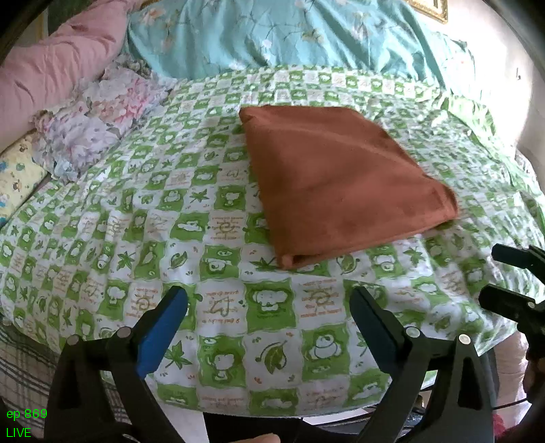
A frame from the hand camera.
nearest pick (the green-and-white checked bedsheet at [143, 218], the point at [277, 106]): the green-and-white checked bedsheet at [143, 218]
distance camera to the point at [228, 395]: 12.7 centimeters
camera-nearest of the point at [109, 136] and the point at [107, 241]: the point at [107, 241]
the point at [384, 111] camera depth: 41.7 centimeters
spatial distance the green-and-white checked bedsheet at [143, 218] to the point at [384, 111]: 56.8 centimeters
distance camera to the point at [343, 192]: 19.7 centimeters
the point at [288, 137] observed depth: 25.8 centimeters
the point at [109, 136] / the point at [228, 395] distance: 54.7 centimeters
